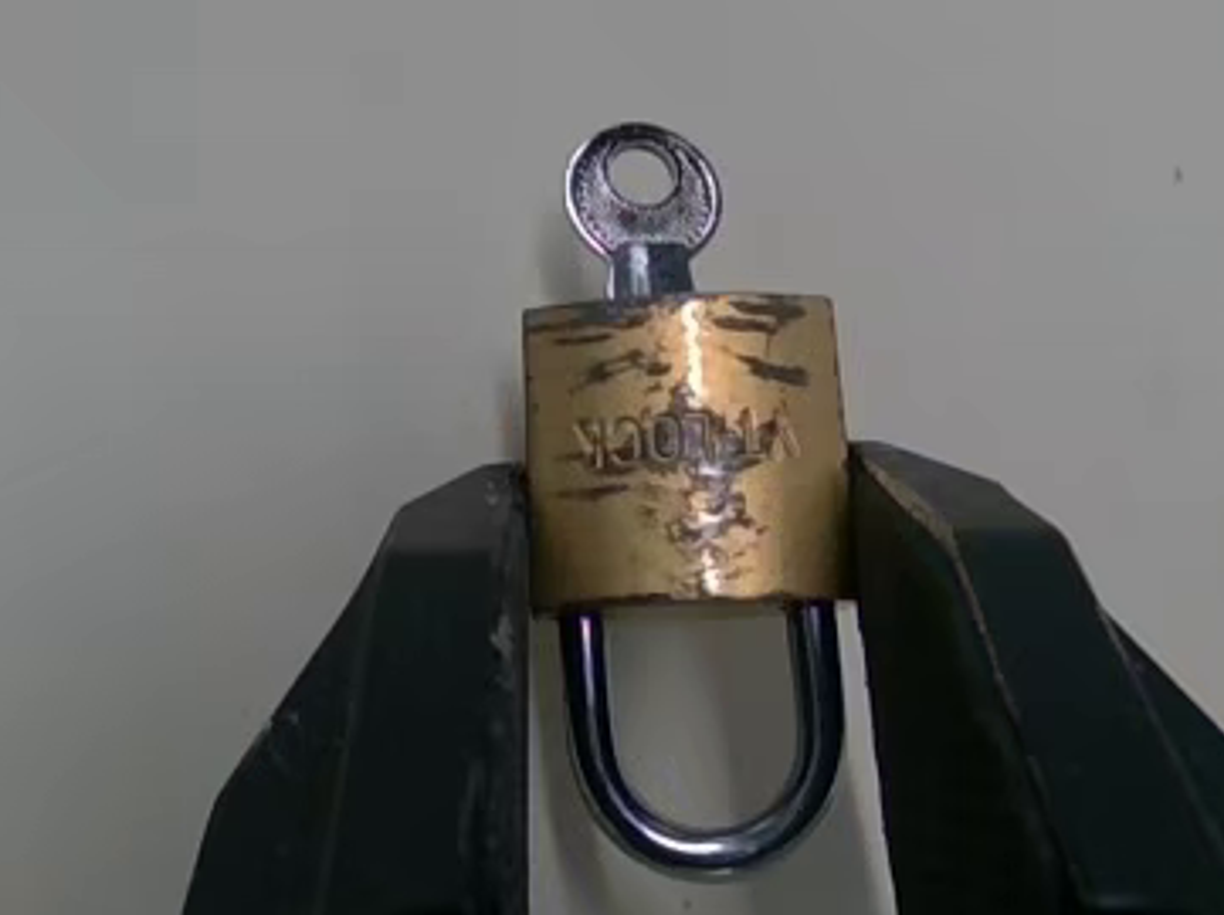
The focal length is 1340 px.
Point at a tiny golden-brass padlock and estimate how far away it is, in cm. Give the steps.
Location: (683, 411)
Edges: (527, 455), (845, 444)
Size in the image = √((845 - 527)² + (455 - 444)²) = 318 px
Real size ≈ 2.3 cm
Distance = focal length · real size / size in the image = 1340 · 2.3 / 318 = 9.7 cm
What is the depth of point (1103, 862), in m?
0.061
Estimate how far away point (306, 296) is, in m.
0.112
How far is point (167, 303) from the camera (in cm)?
10.7
